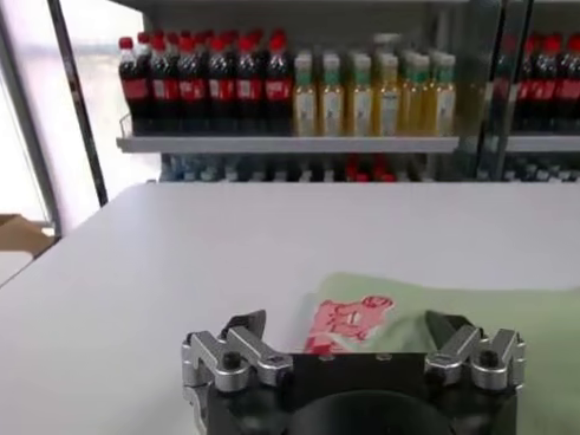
Depth of the point at (235, 226) from the viewer? (in meters) Use a full sentence.
The point at (235, 226) has a depth from the camera of 0.42 m.
So how far away from us is the point at (38, 103) in this picture? (in meters) Use a full sentence.
The camera sees the point at (38, 103) at a depth of 1.70 m.
Looking at this photo, what's the depth of the point at (483, 78)? (in meters) Use a full sentence.
Seen from the camera, the point at (483, 78) lies at a depth of 0.87 m.
Tell me which of the point at (25, 250) and the point at (108, 20) is more distant from the lens. Use a full sentence.
Ranking the point at (25, 250) and the point at (108, 20) by depth, the farther comes out as the point at (25, 250).
what is distance of the point at (41, 64) to the camera
(in meters) Use a full sentence.
In this image, the depth of the point at (41, 64) is roughly 1.62 m.
Estimate depth: the point at (103, 202). (in meters) Use a full sentence.
In camera coordinates, the point at (103, 202) has a depth of 1.04 m.
How far off is the point at (483, 78) from the point at (41, 64)? (in meters) Use a full sentence.
A straight line from the point at (41, 64) to the point at (483, 78) would be 1.64 m long.
